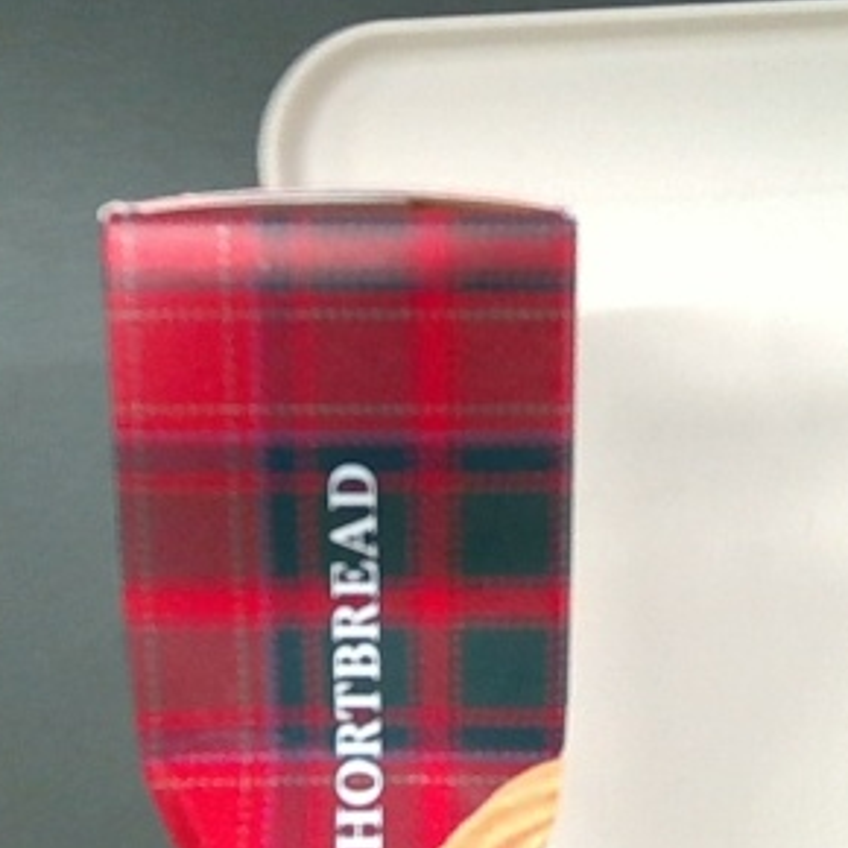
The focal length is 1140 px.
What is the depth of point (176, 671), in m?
0.100
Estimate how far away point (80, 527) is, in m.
0.313
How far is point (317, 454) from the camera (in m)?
0.097
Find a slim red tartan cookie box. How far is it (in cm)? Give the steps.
Pixel: (343, 372)
Endpoints: (135, 697), (562, 697)
Apparent size = 562 - 135 = 427 px
Actual size ~ 3.8 cm
Distance from the camera = focal length * actual size / apparent size = 1140 * 3.8 / 427 = 10.1 cm
